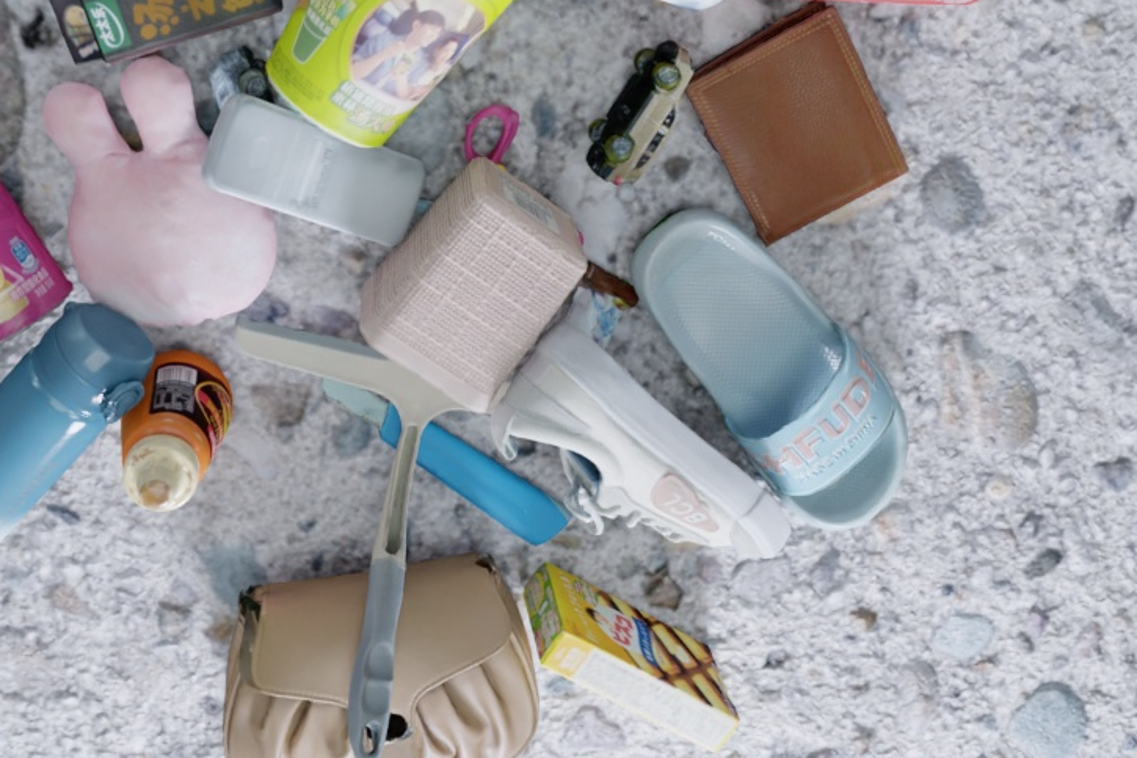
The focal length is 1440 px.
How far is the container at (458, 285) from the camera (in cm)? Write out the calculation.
Opposite edges: (539, 193), (408, 370)
Actual span across the line of sight ≈ 12.9 cm
Apparent span = √((539 − 408)² + (370 − 193)²) = 220 px
Depth = focal length × actual span / apparent span = 1440 × 12.9 / 220 = 84.4 cm
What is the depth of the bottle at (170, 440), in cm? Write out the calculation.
Opposite edges: (209, 358), (135, 502)
Actual span across the line of sight ≈ 9.4 cm
Apparent span = √((209 − 135)² + (502 − 358)²) = 162 px
Depth = focal length × actual span / apparent span = 1440 × 9.4 / 162 = 83.6 cm
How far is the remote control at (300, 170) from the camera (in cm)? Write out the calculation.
Opposite edges: (211, 134), (416, 209)
Actual span across the line of sight ≈ 12.3 cm
Apparent span = √((416 − 211)² + (209 − 134)²) = 218 px
Depth = focal length × actual span / apparent span = 1440 × 12.3 / 218 = 81.2 cm
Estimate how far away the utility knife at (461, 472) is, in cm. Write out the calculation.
Opposite edges: (333, 381), (556, 536)
Actual span across the line of sight ≈ 17.4 cm
Apparent span = √((556 − 333)² + (536 − 381)²) = 272 px
Depth = focal length × actual span / apparent span = 1440 × 17.4 / 272 = 92.1 cm
